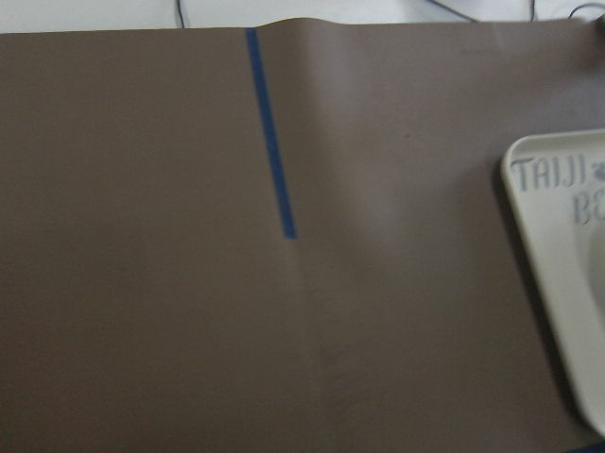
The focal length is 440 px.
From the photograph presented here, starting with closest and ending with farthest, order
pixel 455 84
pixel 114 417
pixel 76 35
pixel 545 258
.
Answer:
pixel 114 417
pixel 76 35
pixel 545 258
pixel 455 84

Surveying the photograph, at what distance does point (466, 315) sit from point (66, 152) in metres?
0.338

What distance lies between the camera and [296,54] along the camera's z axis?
0.386 meters

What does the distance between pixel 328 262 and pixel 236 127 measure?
0.134 metres

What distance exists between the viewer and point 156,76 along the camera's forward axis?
0.360 m

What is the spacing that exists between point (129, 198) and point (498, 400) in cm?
32.5

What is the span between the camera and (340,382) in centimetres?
32.8

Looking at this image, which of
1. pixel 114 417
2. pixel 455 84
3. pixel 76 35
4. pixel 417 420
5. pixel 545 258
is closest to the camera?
pixel 114 417

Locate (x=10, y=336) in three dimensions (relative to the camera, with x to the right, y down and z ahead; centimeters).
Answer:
(-19.9, 7.3, 29.8)

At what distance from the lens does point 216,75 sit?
36.9cm

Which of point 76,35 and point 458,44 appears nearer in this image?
point 76,35

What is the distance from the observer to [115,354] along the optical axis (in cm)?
30.7

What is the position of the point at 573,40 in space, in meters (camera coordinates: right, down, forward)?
(0.280, -0.196, 0.453)

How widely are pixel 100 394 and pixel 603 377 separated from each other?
1.300ft

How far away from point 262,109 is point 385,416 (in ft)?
0.860

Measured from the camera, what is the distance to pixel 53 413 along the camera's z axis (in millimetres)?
292

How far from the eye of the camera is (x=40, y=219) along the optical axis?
0.318m

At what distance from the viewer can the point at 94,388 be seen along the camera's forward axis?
11.79 inches

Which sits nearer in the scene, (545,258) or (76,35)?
(76,35)

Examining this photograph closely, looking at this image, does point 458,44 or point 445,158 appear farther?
point 458,44

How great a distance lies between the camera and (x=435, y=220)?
0.373 metres

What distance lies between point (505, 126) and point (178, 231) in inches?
12.22

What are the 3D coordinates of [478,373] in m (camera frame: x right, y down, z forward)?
(0.139, 0.114, 0.347)
